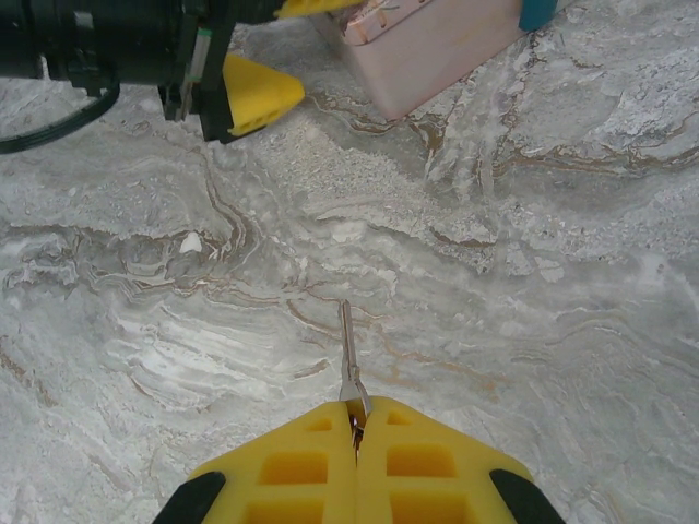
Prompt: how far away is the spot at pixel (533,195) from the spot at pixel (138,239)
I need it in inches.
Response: 12.1in

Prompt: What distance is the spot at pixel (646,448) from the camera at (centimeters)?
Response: 19.0cm

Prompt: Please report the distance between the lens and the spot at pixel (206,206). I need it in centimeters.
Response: 34.2cm

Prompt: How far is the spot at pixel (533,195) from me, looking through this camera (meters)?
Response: 0.247m

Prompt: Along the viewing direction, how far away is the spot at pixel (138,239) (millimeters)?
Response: 359mm

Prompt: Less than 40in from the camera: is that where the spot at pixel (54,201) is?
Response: yes

